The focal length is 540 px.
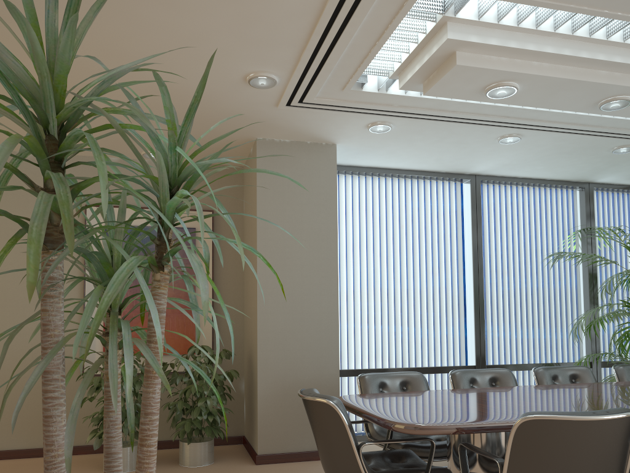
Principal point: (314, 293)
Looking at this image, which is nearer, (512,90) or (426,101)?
(512,90)

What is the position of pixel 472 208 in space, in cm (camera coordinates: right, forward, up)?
(186, 643, 102)

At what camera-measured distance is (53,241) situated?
45.0 inches

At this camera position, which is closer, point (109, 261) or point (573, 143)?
point (109, 261)

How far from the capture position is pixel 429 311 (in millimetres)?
6318

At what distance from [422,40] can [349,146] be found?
2031mm

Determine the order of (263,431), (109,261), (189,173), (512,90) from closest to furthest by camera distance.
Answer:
(189,173) < (109,261) < (512,90) < (263,431)

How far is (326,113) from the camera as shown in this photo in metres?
4.58

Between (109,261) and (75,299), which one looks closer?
(75,299)

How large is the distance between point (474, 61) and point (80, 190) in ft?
9.78

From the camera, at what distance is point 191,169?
117cm

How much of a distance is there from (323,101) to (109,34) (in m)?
1.65

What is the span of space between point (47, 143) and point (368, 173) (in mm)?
5230

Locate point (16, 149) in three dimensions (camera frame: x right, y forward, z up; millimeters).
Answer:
(-2980, 5413, 1438)

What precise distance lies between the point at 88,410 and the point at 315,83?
3.86 m

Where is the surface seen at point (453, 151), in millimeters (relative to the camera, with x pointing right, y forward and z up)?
(1431, 5596, 1474)

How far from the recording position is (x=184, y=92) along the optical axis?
13.6 feet

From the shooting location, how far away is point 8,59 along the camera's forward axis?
1.05 meters

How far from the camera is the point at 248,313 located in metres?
5.58

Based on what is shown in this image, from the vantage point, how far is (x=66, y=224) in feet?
2.99

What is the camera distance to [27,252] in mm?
885

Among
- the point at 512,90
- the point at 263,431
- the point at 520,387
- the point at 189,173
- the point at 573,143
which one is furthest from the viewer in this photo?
the point at 573,143

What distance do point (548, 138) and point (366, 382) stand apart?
3002 millimetres
